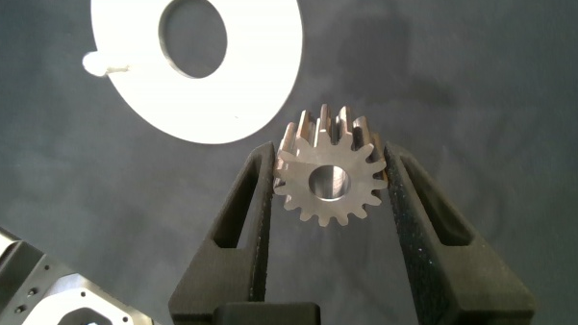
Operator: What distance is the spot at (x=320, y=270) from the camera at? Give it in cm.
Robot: 24.7
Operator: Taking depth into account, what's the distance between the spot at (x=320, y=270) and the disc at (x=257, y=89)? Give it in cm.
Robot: 14.8
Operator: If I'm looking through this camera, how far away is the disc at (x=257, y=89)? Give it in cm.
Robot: 19.8
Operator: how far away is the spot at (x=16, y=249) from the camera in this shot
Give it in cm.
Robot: 38.4
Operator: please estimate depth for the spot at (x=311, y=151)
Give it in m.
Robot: 0.107
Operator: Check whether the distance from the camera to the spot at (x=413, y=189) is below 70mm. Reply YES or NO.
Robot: NO
